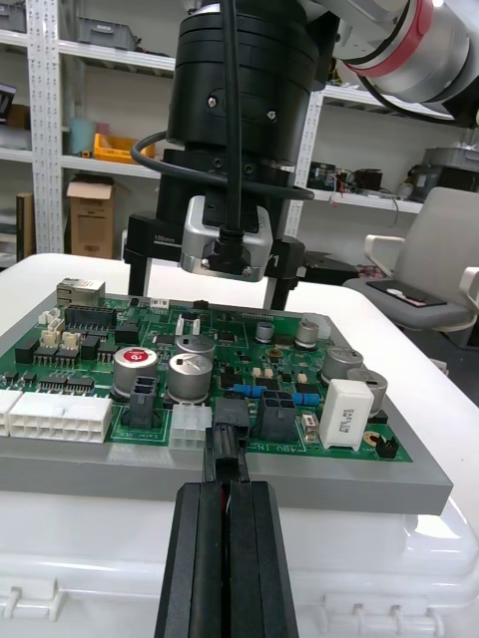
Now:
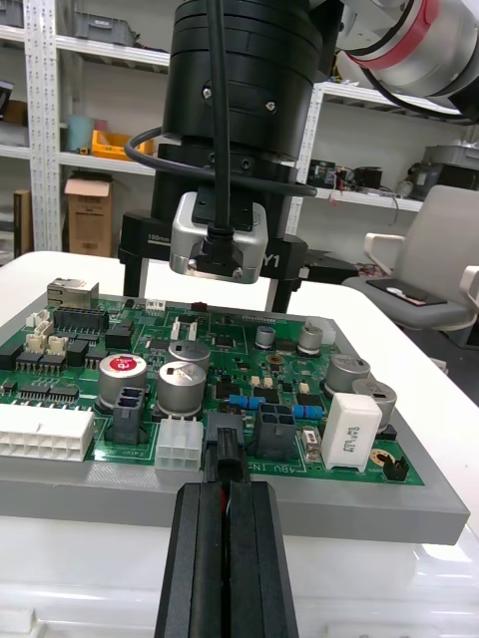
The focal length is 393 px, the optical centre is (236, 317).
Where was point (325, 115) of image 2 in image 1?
[326, 117]
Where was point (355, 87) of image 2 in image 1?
[355, 90]
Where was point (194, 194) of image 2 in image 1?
[202, 198]
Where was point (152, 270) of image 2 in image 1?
[154, 271]
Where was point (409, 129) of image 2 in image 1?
[409, 131]
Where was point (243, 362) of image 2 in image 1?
[245, 355]
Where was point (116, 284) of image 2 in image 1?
[121, 284]
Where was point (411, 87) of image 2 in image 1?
[406, 93]
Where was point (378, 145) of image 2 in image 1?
[378, 147]
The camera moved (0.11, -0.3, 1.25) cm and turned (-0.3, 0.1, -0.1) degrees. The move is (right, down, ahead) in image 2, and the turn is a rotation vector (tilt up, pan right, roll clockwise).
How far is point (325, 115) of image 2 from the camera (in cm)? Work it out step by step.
Same point in image 1: (326, 117)
Lens distortion: small
Corrected for the turn = (326, 117) rotated by (0.3, -0.1, 0.1) degrees = (326, 115)
Parallax in x = 326 - 325 = 1 px, too small to triangulate
Depth by eye ~ 253.6 cm
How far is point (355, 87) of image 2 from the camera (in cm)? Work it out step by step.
Same point in image 1: (355, 90)
Lens distortion: small
Corrected for the turn = (355, 90) rotated by (0.3, -0.1, 0.1) degrees = (355, 88)
Parallax in y = 88 - 87 = 1 px, too small to triangulate
Depth by eye ~ 215.6 cm
